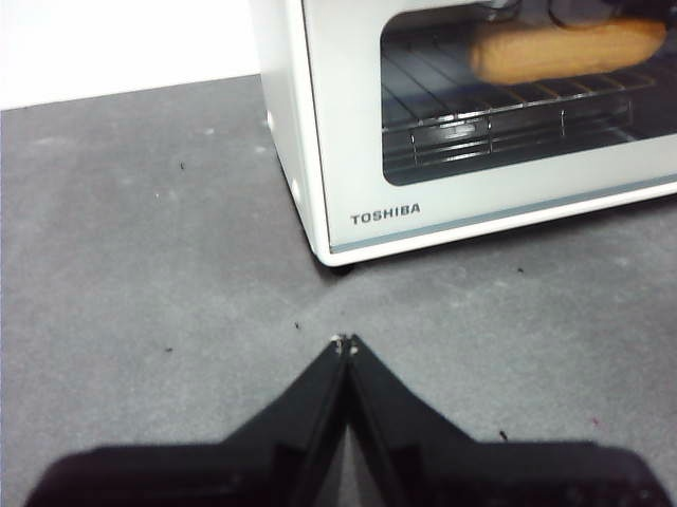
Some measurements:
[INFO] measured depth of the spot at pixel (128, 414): 0.23 metres.
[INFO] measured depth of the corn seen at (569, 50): 0.24 metres.
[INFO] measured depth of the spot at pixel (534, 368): 0.24 metres.
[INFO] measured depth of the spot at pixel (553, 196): 0.29 metres.
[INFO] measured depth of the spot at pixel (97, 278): 0.32 metres.
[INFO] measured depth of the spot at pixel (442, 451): 0.06 metres.
